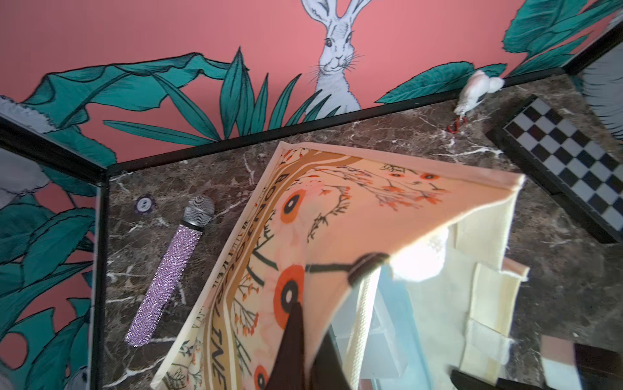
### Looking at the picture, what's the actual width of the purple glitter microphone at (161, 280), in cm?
4

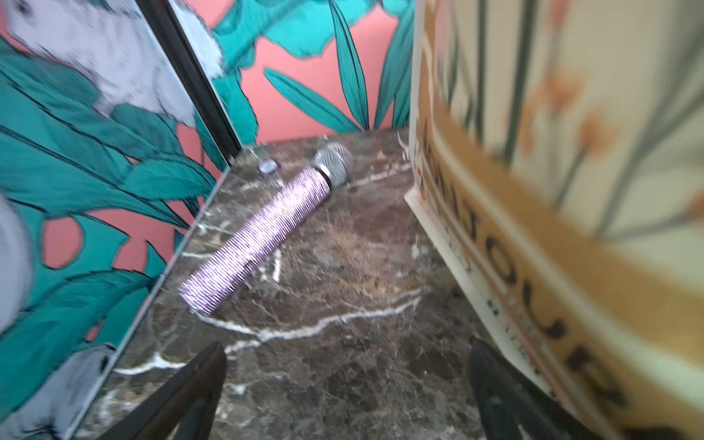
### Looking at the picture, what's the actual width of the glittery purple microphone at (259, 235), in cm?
4

